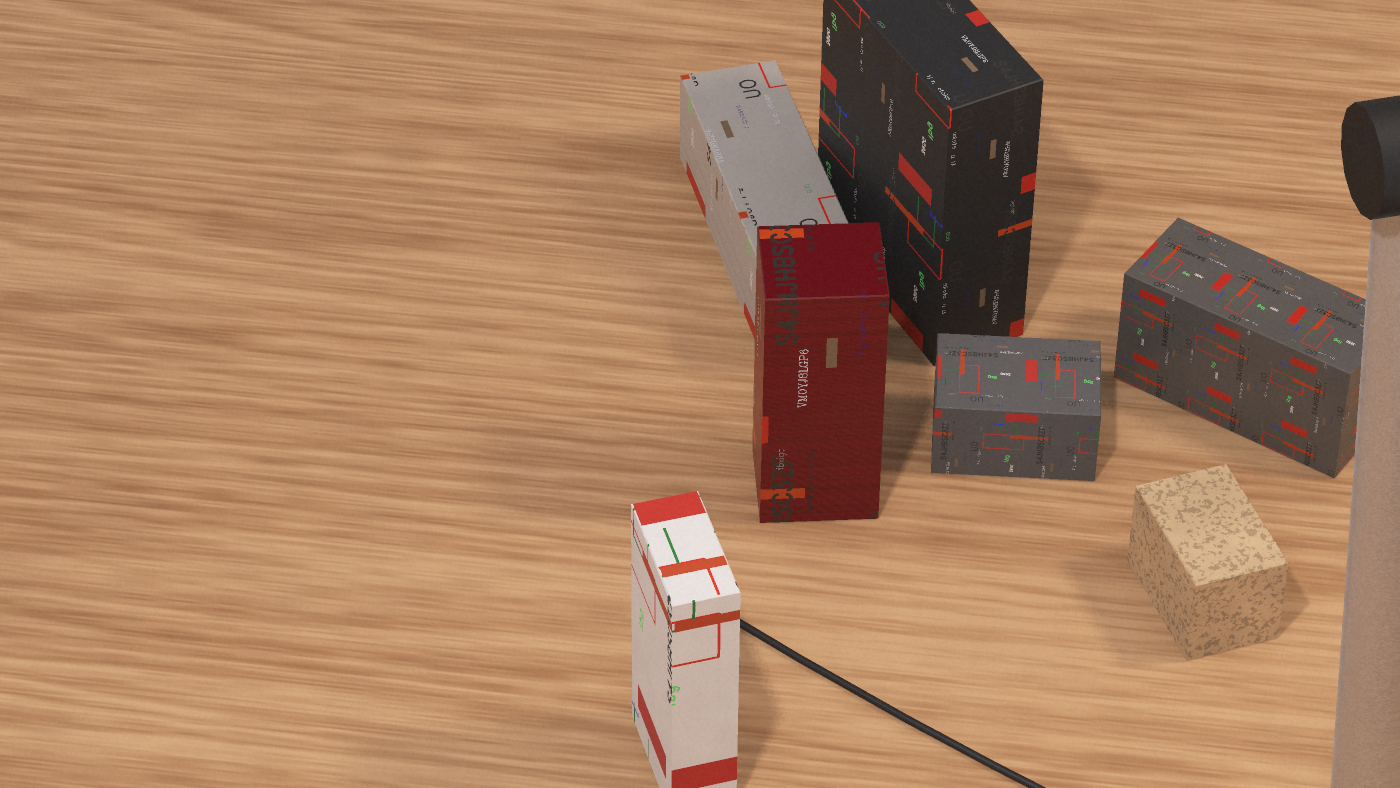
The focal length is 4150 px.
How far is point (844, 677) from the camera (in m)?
2.42
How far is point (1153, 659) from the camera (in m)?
2.43
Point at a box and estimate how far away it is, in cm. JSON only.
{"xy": [819, 371], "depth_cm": 243.1}
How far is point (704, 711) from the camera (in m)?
2.29
